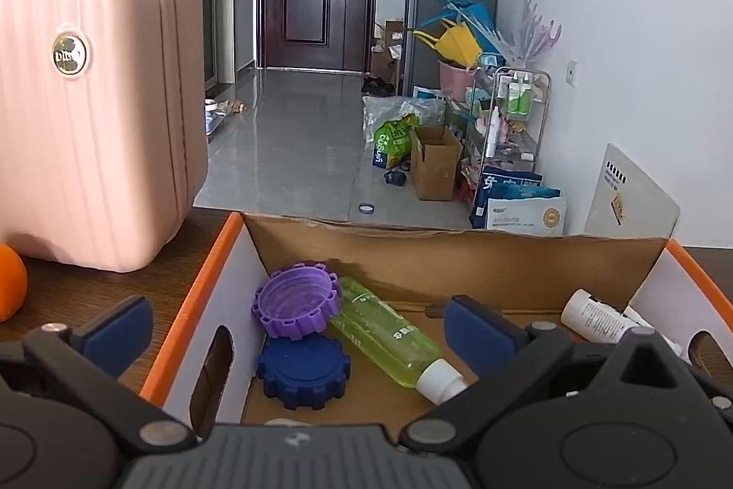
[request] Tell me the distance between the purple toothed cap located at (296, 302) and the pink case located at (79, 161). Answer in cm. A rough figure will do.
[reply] About 17 centimetres
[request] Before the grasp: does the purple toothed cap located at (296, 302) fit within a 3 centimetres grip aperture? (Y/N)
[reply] N
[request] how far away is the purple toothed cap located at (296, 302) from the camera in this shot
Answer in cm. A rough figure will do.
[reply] About 26 centimetres
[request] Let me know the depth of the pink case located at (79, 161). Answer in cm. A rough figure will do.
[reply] About 28 centimetres
